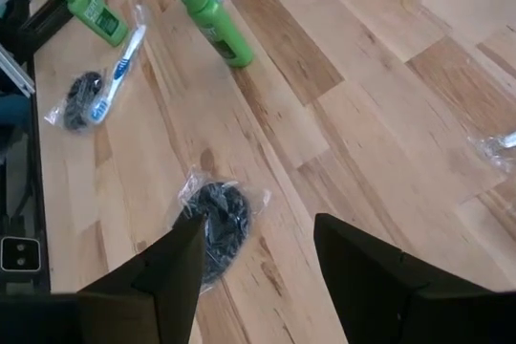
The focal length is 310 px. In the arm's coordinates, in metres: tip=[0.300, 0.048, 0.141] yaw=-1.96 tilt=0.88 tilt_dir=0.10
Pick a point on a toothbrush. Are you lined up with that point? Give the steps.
Toothbrush: at (98, 113)
Going straight down, the gripper lands at: (350, 263)
Gap right in the picture ≈ -0.291 m
Gap up in the picture ≈ 0.206 m
Picture right, in the arm's axes = (cos(yaw), sin(yaw)) = (cos(-1.96), sin(-1.96)) = (-0.379, -0.925)
Picture up, in the arm's axes = (-sin(yaw), cos(yaw)) = (0.925, -0.379)
Move = gap right × picture right + gap up × picture up = -0.291 × (-0.379, -0.925) + 0.206 × (0.925, -0.379) = (0.301, 0.191) m
New position = tip + move = (0.300, 0.048) + (0.301, 0.191) = (0.601, 0.239) m
Distance to move = √(0.301² + 0.191²) = 0.356 m
Lined up (within 0.02 m)? 0.356 ≥ 0.02, so no
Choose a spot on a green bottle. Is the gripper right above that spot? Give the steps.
Green bottle: at (225, 39)
Going straight down, the gripper lands at: (350, 263)
Gap right in the picture ≈ -0.077 m
Gap up in the picture ≈ 0.208 m
Picture right, in the arm's axes = (cos(yaw), sin(yaw)) = (cos(-1.96), sin(-1.96)) = (-0.379, -0.925)
Picture up, in the arm's axes = (-sin(yaw), cos(yaw)) = (0.925, -0.379)
Move = gap right × picture right + gap up × picture up = -0.077 × (-0.379, -0.925) + 0.208 × (0.925, -0.379) = (0.222, -0.008) m
New position = tip + move = (0.300, 0.048) + (0.222, -0.008) = (0.522, 0.040) m
Distance to move = √(0.222² + (-0.008)²) = 0.222 m
Lined up (within 0.02 m)? 0.222 ≥ 0.02, so no
